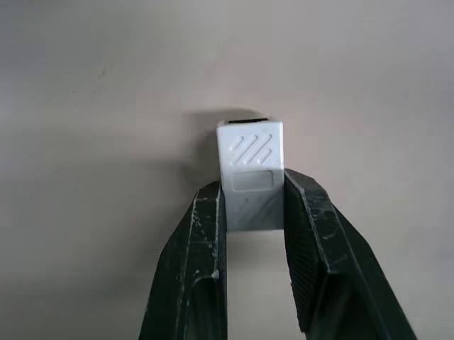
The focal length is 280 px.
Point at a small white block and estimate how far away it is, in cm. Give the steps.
Position in the image: (251, 143)
Edge pixels: (249, 120), (254, 229)
Span in pixels = sqrt((254 - 249)^2 + (229 - 120)^2) = 109 px
Real span: about 3.5 cm
Distance from the camera = focal length * real span / span in pixels = 280 * 3.5 / 109 = 9.0 cm
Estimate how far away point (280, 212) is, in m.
0.090
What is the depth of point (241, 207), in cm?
9.0
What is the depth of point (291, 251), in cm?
7.9
